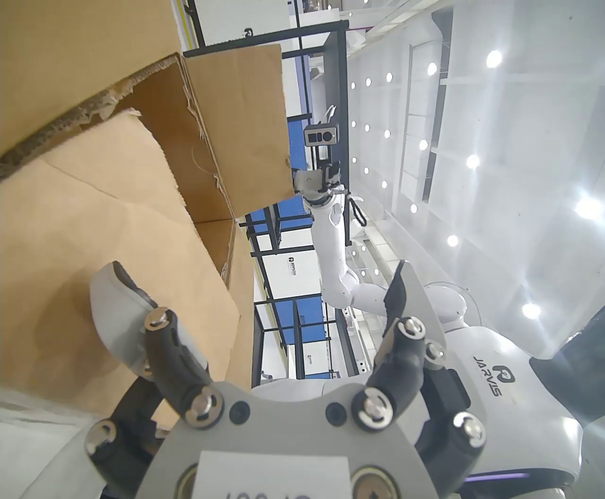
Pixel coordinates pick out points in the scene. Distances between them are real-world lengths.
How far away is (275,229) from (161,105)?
2.706 feet

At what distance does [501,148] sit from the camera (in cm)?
335.7

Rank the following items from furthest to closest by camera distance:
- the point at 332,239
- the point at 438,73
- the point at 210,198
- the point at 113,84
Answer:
the point at 438,73
the point at 332,239
the point at 210,198
the point at 113,84

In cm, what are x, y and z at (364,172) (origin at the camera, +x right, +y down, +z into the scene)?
(213.2, -231.0, 636.9)

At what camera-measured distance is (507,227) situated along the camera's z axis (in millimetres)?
3569

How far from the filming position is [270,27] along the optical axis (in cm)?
217.7

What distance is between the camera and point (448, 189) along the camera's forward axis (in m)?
4.35

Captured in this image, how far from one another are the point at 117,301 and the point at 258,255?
3.397 ft

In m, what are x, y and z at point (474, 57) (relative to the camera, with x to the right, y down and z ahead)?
(2.966, -3.142, 3.269)

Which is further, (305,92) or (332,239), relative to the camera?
(305,92)

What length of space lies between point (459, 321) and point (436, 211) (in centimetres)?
509.2

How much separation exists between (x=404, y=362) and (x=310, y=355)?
4319 mm

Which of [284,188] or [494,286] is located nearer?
[284,188]

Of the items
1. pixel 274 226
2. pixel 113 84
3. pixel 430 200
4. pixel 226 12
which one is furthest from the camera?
pixel 430 200

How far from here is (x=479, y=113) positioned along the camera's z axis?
347.4cm

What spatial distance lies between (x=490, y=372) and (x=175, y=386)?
50.7 cm

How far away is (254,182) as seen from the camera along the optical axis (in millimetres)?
389

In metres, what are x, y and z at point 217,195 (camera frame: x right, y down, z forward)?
(-0.115, -0.093, 0.361)

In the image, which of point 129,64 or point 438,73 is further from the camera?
point 438,73

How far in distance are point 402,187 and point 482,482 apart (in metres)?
5.91

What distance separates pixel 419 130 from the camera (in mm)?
4550

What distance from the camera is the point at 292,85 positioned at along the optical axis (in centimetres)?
246.1

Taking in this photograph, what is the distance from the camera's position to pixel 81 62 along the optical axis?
0.10 meters
